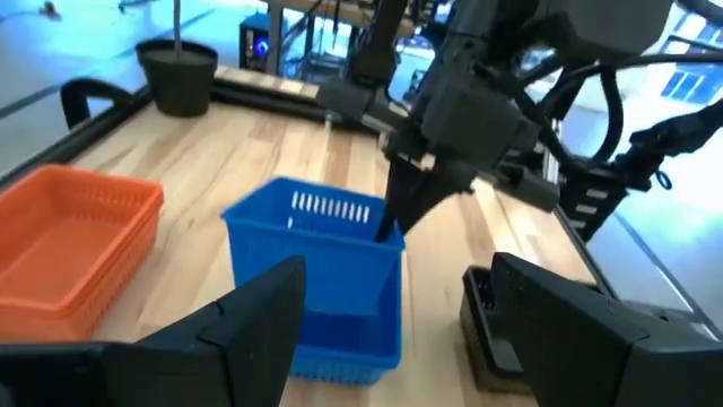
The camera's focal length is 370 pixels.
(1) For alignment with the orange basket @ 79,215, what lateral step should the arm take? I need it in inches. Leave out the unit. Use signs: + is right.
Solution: -12.2
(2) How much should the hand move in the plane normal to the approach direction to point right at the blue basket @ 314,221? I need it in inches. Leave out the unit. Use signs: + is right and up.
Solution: (-2.4, -3.1)
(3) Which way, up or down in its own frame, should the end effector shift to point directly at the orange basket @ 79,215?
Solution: down
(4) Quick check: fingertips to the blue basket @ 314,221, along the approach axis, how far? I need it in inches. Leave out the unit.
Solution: 9.2
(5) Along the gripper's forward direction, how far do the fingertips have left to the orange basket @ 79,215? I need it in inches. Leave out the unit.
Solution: 10.0
